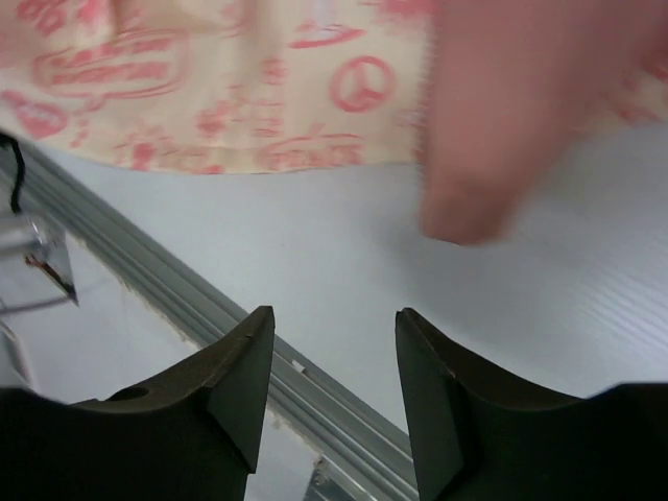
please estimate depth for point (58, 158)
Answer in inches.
17.7 inches
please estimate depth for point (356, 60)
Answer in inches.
7.9 inches
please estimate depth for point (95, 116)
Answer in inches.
8.1 inches
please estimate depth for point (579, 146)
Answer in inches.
6.3 inches
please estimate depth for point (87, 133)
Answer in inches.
8.3 inches
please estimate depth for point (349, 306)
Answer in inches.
10.6 inches
